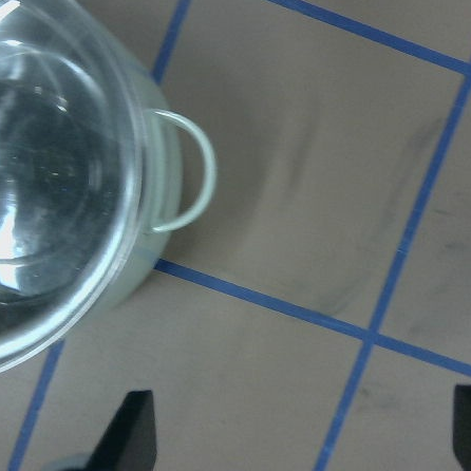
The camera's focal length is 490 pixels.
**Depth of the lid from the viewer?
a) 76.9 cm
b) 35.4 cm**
b) 35.4 cm

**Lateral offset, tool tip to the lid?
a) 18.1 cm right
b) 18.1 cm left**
b) 18.1 cm left

